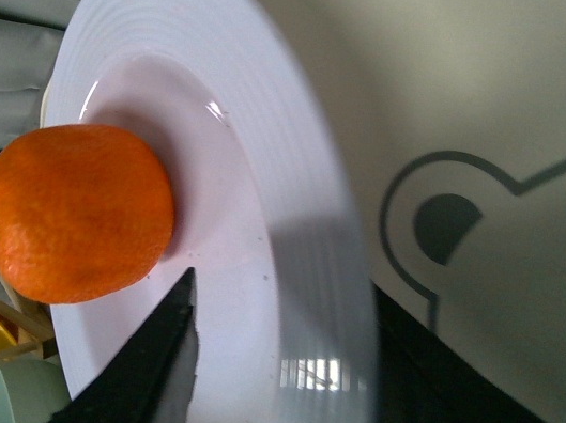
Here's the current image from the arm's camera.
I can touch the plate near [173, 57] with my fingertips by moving 0.025 m to the left, 0.036 m up and 0.063 m forward.
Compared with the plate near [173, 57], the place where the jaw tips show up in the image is lower.
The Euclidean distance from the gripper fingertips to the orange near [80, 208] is 0.073 m.
